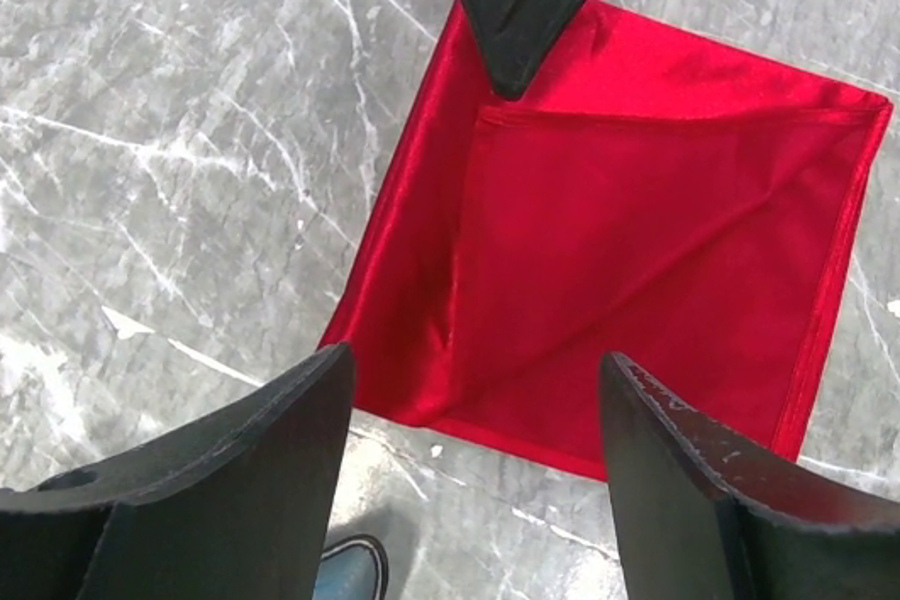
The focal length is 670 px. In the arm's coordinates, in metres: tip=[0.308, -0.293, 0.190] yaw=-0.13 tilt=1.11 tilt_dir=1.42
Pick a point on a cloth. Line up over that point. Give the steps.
Cloth: at (655, 209)
Going straight down, the gripper lands at: (472, 403)
Error right in the image ≈ 0.091 m
Error up in the image ≈ 0.098 m
Image right, in the arm's axes = (cos(yaw), sin(yaw)) = (cos(-0.13), sin(-0.13)) = (0.992, -0.130)
Image up, in the arm's axes = (-sin(yaw), cos(yaw)) = (0.130, 0.992)
Move = error right · image right + error up · image up = 0.091 · (0.992, -0.130) + 0.098 · (0.130, 0.992) = (0.103, 0.085) m
Goal = tip + move = (0.308, -0.293) + (0.103, 0.085) = (0.411, -0.208) m
Distance to move = √(0.103² + 0.085²) = 0.134 m
Lined up before moving (within 0.02 m)? 0.134 ≥ 0.02, so no
